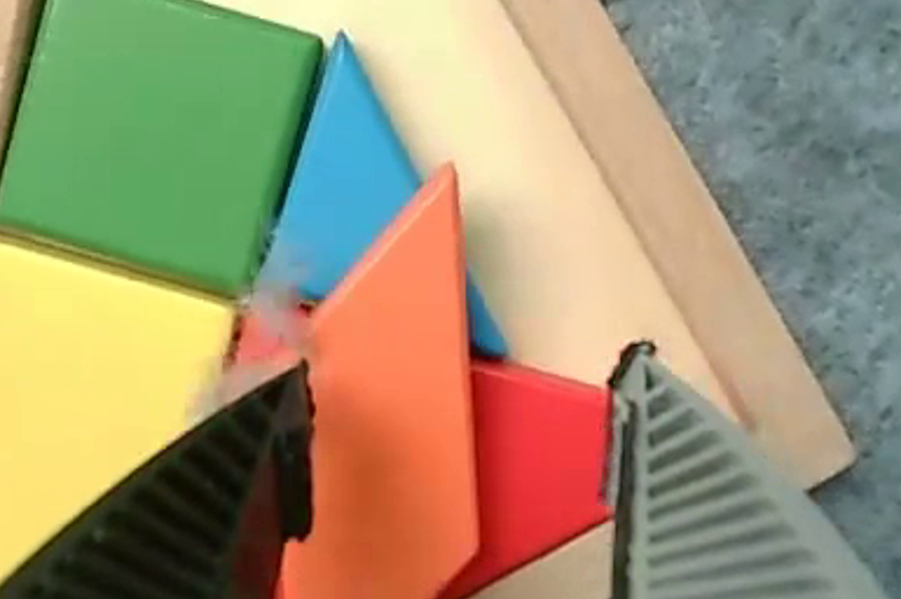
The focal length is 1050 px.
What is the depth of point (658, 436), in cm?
10.9
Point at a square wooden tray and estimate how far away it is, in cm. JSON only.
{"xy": [607, 80], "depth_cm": 13.7}
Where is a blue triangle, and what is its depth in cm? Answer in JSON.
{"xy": [352, 183], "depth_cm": 13.8}
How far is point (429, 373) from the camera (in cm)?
13.0
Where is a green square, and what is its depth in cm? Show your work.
Position in the image: (157, 129)
Edges: (22, 91), (289, 171)
Size in the image = √((289 − 22)² + (171 − 91)²) = 279 px
Physical size ≈ 3.6 cm
Depth = focal length × physical size / size in the image = 1050 × 3.6 / 279 = 13.5 cm
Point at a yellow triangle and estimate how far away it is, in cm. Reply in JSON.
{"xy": [1, 361], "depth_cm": 14.1}
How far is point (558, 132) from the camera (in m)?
0.14
